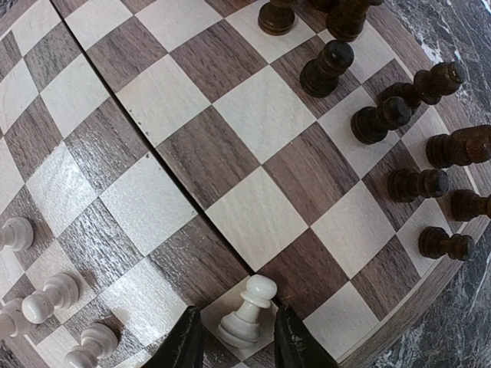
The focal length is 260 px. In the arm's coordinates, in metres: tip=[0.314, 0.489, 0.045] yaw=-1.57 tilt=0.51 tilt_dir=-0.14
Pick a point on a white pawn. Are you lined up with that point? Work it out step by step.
White pawn: at (238, 331)
Where the gripper would land: (239, 317)
Offset right in the image ≈ -0.001 m
Offset up in the image ≈ -0.004 m
Image right, in the arm's axes = (cos(yaw), sin(yaw)) = (cos(-1.57), sin(-1.57)) = (0.001, -1.000)
Image up, in the arm's axes = (-sin(yaw), cos(yaw)) = (1.000, 0.001)
Move = offset right · image right + offset up · image up = -0.001 · (0.001, -1.000) + (-0.004) · (1.000, 0.001) = (-0.004, 0.001) m
New position = tip + move = (0.314, 0.489) + (-0.004, 0.001) = (0.310, 0.490) m
Distance to move = √((-0.004)² + 0.001²) = 0.004 m
Lined up (within 0.02 m)? 0.004 < 0.02, so yes
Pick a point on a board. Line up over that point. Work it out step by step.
Board: at (173, 165)
Where the gripper would land: (239, 317)
Offset right in the image ≈ -0.025 m
Offset up in the image ≈ 0.059 m
Image right, in the arm's axes = (cos(yaw), sin(yaw)) = (cos(-1.57), sin(-1.57)) = (0.001, -1.000)
Image up, in the arm's axes = (-sin(yaw), cos(yaw)) = (1.000, 0.001)
Move = offset right · image right + offset up · image up = -0.025 · (0.001, -1.000) + 0.059 · (1.000, 0.001) = (0.059, 0.025) m
New position = tip + move = (0.314, 0.489) + (0.059, 0.025) = (0.373, 0.514) m
Distance to move = √(0.059² + 0.025²) = 0.064 m
Lined up before the move (within 0.02 m)? 0.064 ≥ 0.02, so no
